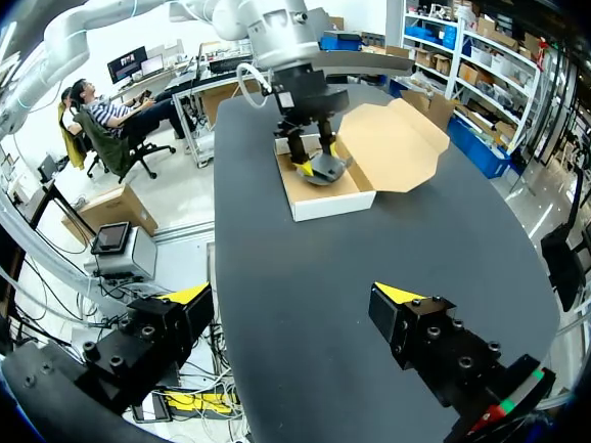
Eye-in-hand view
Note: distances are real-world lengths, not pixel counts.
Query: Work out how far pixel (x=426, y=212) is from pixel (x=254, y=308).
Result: They're about 347mm apart.
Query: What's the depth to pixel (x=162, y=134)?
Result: Pixel (x=162, y=134) sits about 2188mm away.
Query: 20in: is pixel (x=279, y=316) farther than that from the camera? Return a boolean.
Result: False
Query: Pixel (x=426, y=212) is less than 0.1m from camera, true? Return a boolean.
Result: False
